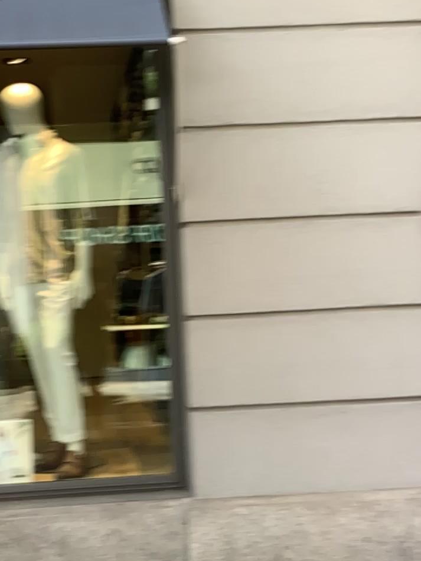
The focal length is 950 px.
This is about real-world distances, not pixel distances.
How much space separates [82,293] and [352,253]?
4.12 ft

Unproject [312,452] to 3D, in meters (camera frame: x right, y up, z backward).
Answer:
(0.45, -0.76, -4.14)

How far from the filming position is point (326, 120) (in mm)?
4128

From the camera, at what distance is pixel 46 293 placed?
14.7 feet

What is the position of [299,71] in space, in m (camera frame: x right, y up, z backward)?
(0.38, 0.89, -4.11)

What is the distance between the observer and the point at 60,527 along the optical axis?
403 cm

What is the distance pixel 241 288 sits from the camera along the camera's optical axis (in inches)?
161

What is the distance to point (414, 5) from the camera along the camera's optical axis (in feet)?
13.7

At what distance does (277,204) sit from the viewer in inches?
162

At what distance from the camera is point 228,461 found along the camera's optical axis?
4115mm

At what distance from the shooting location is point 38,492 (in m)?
4.05

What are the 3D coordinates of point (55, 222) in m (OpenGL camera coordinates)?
(-0.74, 0.28, -4.53)

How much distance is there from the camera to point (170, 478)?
4.15m
